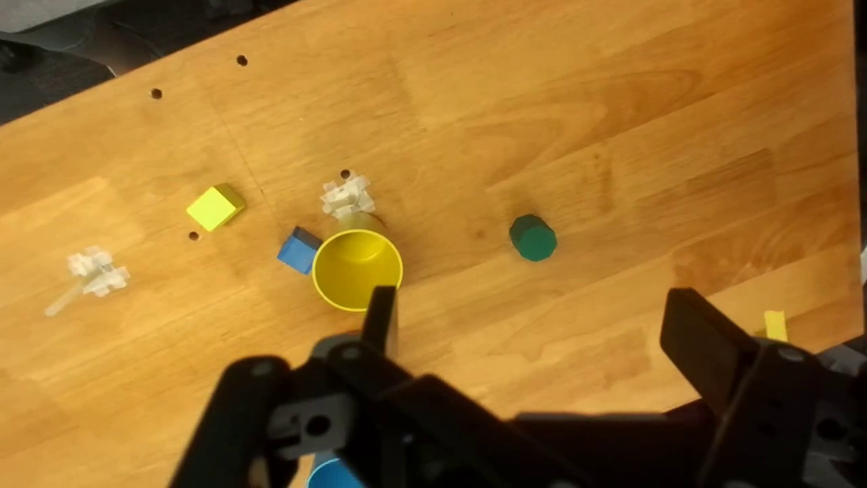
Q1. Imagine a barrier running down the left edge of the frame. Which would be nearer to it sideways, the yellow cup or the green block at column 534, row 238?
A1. the yellow cup

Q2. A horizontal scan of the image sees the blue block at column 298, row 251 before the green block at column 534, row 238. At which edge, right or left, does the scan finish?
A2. right

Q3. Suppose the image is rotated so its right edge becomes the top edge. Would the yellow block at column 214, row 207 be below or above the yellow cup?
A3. below

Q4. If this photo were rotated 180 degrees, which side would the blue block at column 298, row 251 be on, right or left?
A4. right

